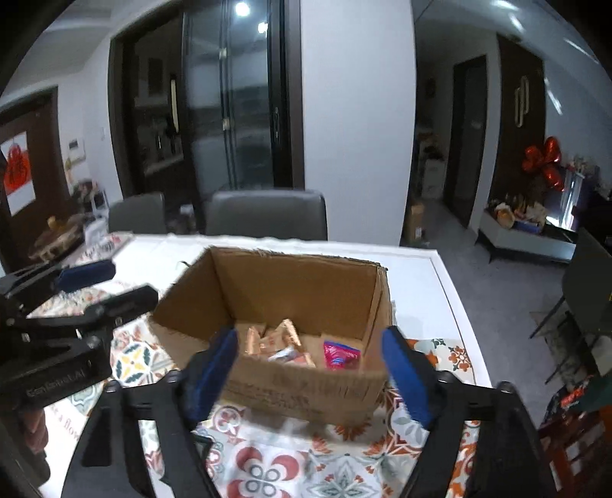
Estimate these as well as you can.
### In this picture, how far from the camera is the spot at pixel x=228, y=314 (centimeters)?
36.8 cm

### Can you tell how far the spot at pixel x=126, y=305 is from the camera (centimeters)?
10.6 cm

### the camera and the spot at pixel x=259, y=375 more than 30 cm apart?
no

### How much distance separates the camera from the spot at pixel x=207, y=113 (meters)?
1.181 m

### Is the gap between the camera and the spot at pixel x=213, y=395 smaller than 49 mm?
no

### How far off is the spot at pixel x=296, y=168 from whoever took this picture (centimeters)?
124.7 cm

